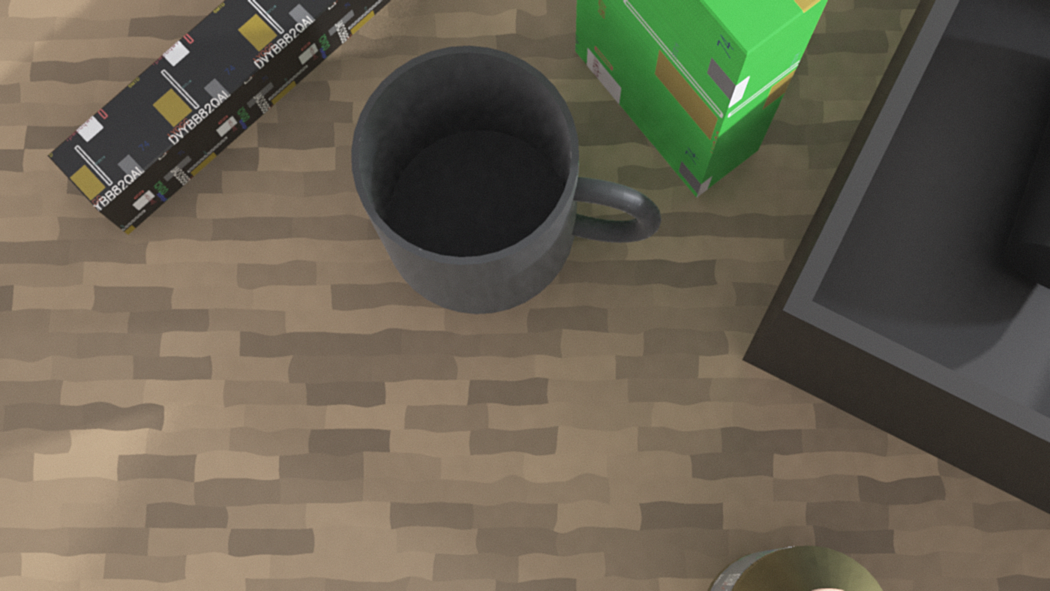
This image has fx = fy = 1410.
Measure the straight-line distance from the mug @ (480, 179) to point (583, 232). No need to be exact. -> 6 cm
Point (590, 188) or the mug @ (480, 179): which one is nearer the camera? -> Point (590, 188)
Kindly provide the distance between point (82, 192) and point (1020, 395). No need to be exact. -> 42 cm
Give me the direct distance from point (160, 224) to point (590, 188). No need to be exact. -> 22 cm
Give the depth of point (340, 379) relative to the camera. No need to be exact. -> 64 cm
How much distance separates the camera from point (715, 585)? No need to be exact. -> 60 cm
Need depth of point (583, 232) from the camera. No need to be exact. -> 62 cm
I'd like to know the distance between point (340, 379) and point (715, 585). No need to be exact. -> 19 cm
